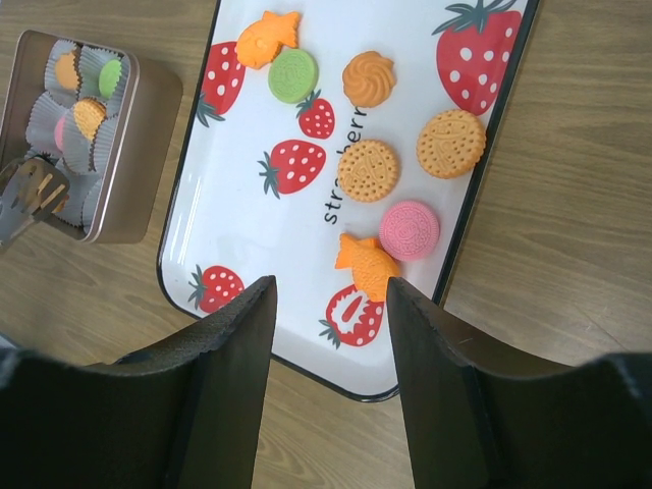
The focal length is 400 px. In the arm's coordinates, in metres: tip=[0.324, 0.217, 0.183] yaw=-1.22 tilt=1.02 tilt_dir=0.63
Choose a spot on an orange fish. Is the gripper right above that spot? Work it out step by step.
Orange fish: pixel (261, 41)
Spot straight below the gripper: (421, 284)
Error right in the image ≈ -0.123 m
Error up in the image ≈ 0.204 m
Image right, in the arm's axes = (cos(yaw), sin(yaw)) = (cos(-1.22), sin(-1.22)) = (0.344, -0.939)
Image up, in the arm's axes = (-sin(yaw), cos(yaw)) = (0.939, 0.344)
Move = error right * image right + error up * image up = -0.123 * (0.344, -0.939) + 0.204 * (0.939, 0.344) = (0.149, 0.186) m
New position = tip + move = (0.324, 0.217) + (0.149, 0.186) = (0.473, 0.403) m
Distance to move = sqrt(0.149^2 + 0.186^2) = 0.238 m
Lined up (within 0.02 m)? 0.238 >= 0.02, so no
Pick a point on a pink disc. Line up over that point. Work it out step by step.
Pink disc: pixel (409, 226)
Spot straight below the gripper: (421, 284)
Error right in the image ≈ -0.005 m
Error up in the image ≈ 0.041 m
Image right, in the arm's axes = (cos(yaw), sin(yaw)) = (cos(-1.22), sin(-1.22)) = (0.344, -0.939)
Image up, in the arm's axes = (-sin(yaw), cos(yaw)) = (0.939, 0.344)
Move = error right * image right + error up * image up = -0.005 * (0.344, -0.939) + 0.041 * (0.939, 0.344) = (0.037, 0.019) m
New position = tip + move = (0.324, 0.217) + (0.037, 0.019) = (0.361, 0.236) m
Distance to move = sqrt(0.037^2 + 0.019^2) = 0.042 m
Lined up before the move (within 0.02 m)? 0.042 >= 0.02, so no
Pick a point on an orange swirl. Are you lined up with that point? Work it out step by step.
Orange swirl: pixel (370, 80)
Spot straight below the gripper: (421, 284)
Error right in the image ≈ -0.029 m
Error up in the image ≈ 0.151 m
Image right, in the arm's axes = (cos(yaw), sin(yaw)) = (cos(-1.22), sin(-1.22)) = (0.344, -0.939)
Image up, in the arm's axes = (-sin(yaw), cos(yaw)) = (0.939, 0.344)
Move = error right * image right + error up * image up = -0.029 * (0.344, -0.939) + 0.151 * (0.939, 0.344) = (0.132, 0.079) m
New position = tip + move = (0.324, 0.217) + (0.132, 0.079) = (0.456, 0.296) m
Distance to move = sqrt(0.132^2 + 0.079^2) = 0.154 m
Lined up (within 0.02 m)? 0.154 >= 0.02, so no
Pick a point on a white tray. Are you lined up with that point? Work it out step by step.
White tray: pixel (225, 223)
Spot straight below the gripper: (421, 284)
Error right in the image ≈ -0.177 m
Error up in the image ≈ 0.055 m
Image right, in the arm's axes = (cos(yaw), sin(yaw)) = (cos(-1.22), sin(-1.22)) = (0.344, -0.939)
Image up, in the arm's axes = (-sin(yaw), cos(yaw)) = (0.939, 0.344)
Move = error right * image right + error up * image up = -0.177 * (0.344, -0.939) + 0.055 * (0.939, 0.344) = (-0.009, 0.185) m
New position = tip + move = (0.324, 0.217) + (-0.009, 0.185) = (0.315, 0.402) m
Distance to move = sqrt((-0.009)^2 + 0.185^2) = 0.185 m
Lined up (within 0.02 m)? 0.185 >= 0.02, so no
